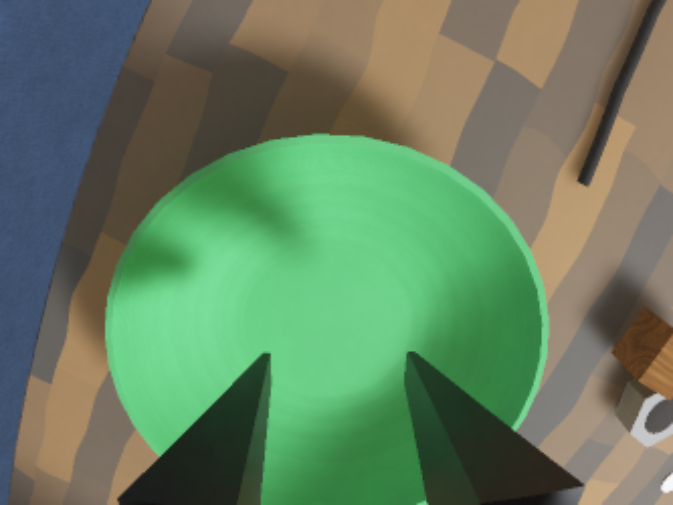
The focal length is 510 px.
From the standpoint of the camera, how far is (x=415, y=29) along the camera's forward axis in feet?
0.65

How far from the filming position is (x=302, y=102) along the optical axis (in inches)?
8.17

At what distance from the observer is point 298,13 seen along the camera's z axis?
19.6cm

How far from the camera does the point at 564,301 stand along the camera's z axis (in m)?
0.24

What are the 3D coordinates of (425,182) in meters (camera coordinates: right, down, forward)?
(0.033, -0.026, 0.187)

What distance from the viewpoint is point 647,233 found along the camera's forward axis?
0.746 feet

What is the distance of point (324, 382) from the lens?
0.24 metres

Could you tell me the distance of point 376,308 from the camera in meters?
0.23

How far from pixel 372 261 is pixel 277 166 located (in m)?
0.07

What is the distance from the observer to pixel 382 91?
0.678ft

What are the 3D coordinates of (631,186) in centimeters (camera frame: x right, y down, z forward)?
(14.5, -2.9, 22.0)
